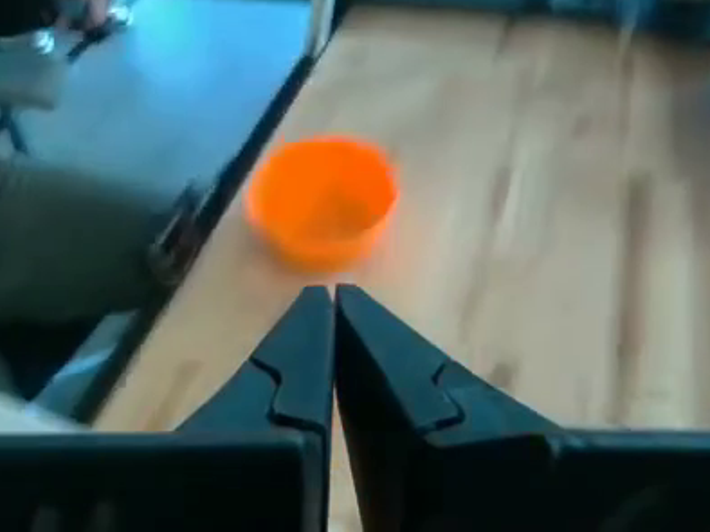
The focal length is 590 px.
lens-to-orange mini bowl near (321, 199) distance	0.512 metres
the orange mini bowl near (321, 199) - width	0.116 metres
